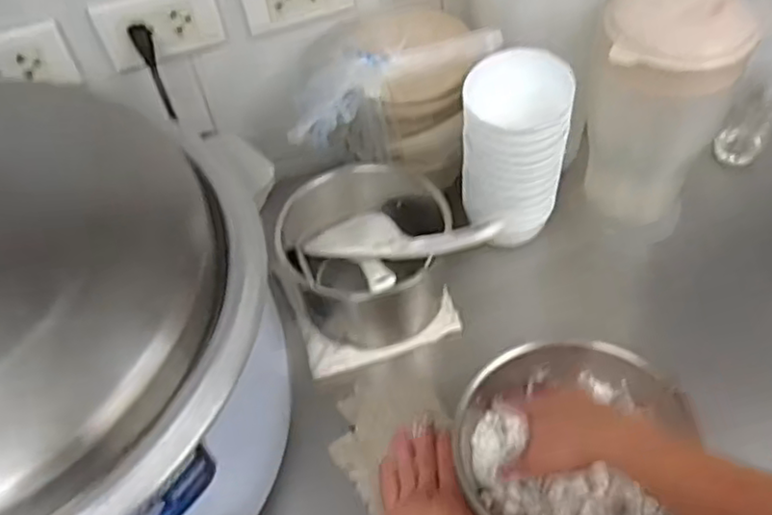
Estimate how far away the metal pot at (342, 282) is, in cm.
71.5
